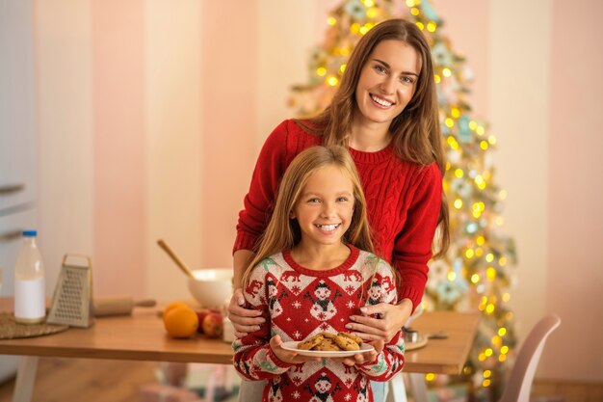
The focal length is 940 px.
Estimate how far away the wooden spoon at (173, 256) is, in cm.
283.8
